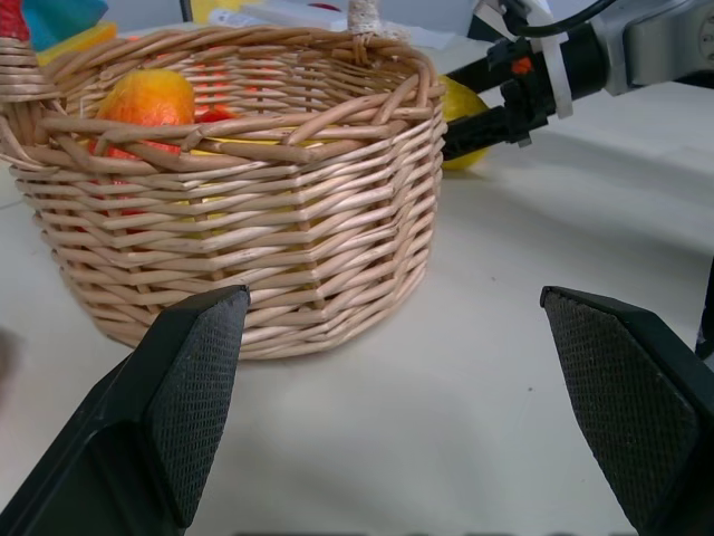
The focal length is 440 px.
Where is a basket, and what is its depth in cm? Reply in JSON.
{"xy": [280, 257], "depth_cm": 16.0}
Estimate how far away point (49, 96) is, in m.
0.142
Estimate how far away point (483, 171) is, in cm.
35.8
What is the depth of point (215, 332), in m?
0.081
